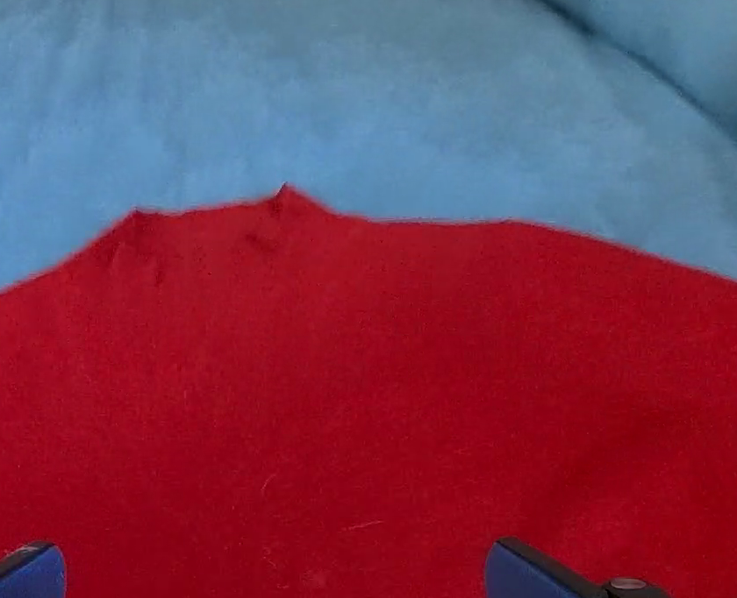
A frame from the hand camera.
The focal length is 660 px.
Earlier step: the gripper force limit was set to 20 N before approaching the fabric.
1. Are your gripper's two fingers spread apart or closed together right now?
They are spread apart.
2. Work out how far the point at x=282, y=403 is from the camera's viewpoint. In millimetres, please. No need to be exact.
about 268 mm
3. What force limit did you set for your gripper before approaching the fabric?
20 N
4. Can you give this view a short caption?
Red cloth on a blue surface
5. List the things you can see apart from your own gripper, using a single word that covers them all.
Fabric
